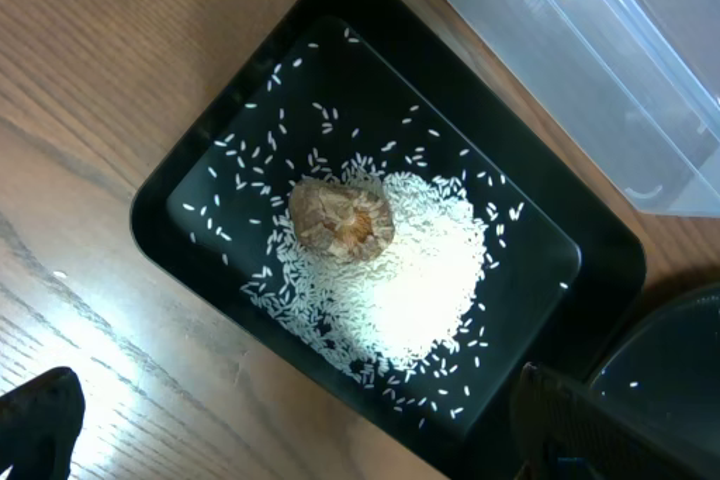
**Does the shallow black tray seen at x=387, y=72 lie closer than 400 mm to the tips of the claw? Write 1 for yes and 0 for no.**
1

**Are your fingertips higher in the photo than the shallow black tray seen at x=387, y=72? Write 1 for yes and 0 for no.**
0

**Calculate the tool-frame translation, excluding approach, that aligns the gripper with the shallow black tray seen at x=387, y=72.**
55 mm right, 34 mm up

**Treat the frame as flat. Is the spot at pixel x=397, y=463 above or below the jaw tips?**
below

